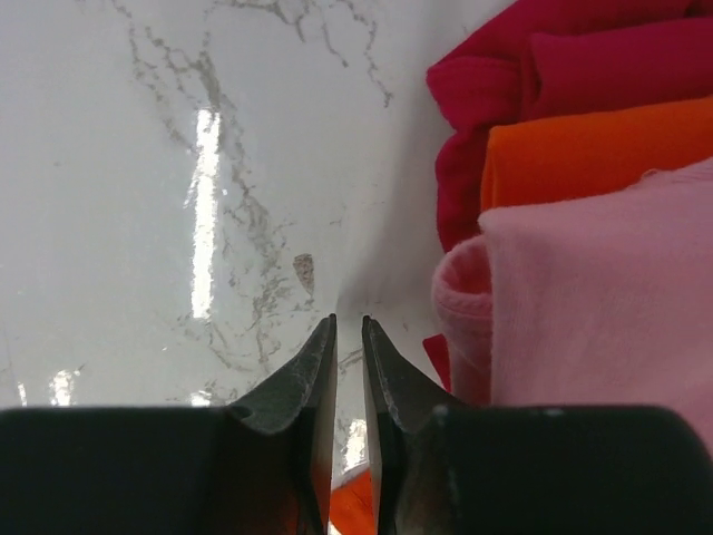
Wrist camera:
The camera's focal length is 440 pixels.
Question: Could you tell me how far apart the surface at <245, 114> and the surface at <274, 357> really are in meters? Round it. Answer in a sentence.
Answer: It's about 0.09 m.

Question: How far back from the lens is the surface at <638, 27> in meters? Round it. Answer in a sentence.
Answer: I'd say 0.10 m.

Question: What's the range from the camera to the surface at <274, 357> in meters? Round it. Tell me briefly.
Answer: Somewhere near 0.17 m.

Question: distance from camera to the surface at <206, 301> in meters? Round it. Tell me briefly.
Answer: Roughly 0.16 m from the viewpoint.

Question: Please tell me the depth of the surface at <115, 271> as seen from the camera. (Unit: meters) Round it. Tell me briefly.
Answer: Approximately 0.15 m.

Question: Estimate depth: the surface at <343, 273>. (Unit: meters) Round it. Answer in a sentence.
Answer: It's about 0.15 m away.

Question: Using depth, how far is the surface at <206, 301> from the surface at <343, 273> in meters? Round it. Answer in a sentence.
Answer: My estimate is 0.05 m.

